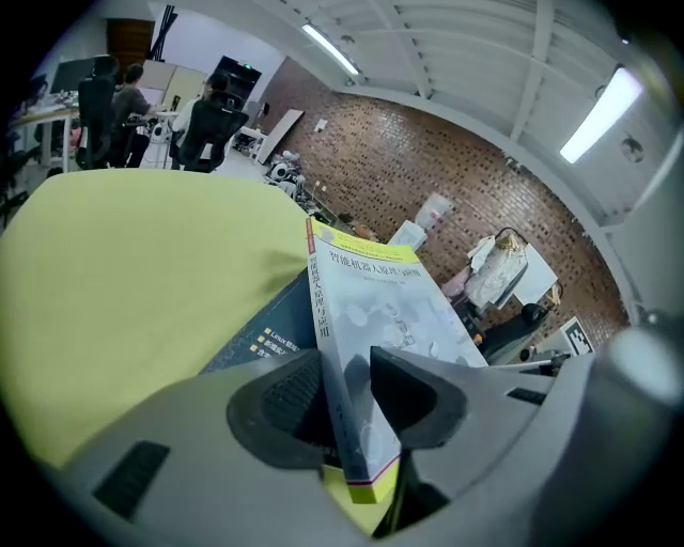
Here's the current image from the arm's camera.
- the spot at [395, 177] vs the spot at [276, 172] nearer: The spot at [395, 177]
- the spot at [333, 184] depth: 2.9 meters
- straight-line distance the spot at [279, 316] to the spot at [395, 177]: 2.7 meters
